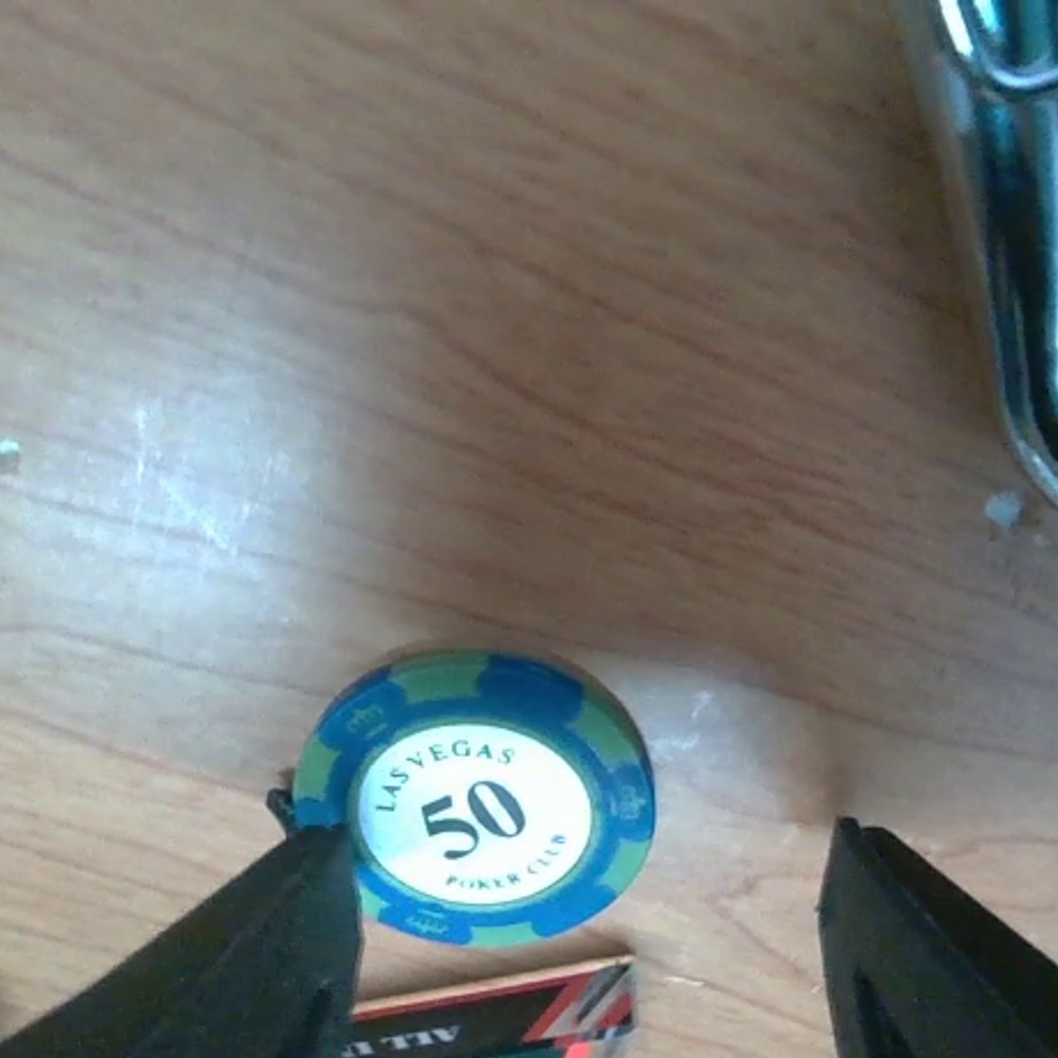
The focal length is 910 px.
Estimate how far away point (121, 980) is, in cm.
6.0
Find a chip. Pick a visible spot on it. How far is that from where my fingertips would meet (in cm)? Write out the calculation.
Where the fingertips would meet: at (591, 872), depth: about 9.5 cm
Chip: at (485, 777), depth: about 9.4 cm
Ahead = object depth - fingertip depth = 9.4 - 9.5 = -0.1 cm
Right of the fingertips: about -1.1 cm
Down from the fingertips: about -1.0 cm
Distance = sqrt(ahead^2 + right^2 + down^2) = sqrt((-0.1)^2 + (-1.1)^2 + (-1.0)^2) = 1.5 cm
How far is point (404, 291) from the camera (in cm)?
7.8
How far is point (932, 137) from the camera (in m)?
0.070
